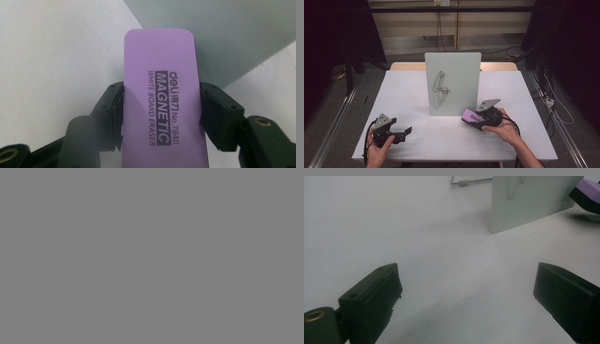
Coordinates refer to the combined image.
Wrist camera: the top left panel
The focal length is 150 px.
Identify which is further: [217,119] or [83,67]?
[83,67]

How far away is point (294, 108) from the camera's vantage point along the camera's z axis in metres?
0.145

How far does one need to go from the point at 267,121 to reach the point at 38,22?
0.745ft

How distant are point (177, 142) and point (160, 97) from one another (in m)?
0.025

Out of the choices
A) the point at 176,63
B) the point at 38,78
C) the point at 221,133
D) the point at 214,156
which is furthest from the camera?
the point at 38,78

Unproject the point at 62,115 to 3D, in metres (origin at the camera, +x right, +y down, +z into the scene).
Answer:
(-0.076, 0.028, 0.134)

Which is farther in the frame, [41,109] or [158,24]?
[158,24]

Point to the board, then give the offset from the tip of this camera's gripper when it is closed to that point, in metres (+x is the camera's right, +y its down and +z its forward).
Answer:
(226, 31), offset (0.046, -0.043, -0.008)

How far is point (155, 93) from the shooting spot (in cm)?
8.6

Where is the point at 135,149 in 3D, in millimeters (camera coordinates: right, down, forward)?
(-6, 34, 79)

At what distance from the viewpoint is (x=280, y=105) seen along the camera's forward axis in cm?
14.6

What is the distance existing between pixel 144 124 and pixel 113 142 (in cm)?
1.9

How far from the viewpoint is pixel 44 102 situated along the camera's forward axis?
0.138 m

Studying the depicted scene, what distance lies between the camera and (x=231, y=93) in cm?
14.9

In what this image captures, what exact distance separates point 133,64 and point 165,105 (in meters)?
0.031

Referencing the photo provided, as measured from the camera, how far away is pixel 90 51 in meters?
0.162

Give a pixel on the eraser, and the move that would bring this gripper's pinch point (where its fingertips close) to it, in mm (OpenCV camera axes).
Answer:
(160,94), offset (-1, 0, -27)

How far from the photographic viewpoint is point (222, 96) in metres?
0.076

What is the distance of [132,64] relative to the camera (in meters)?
0.091
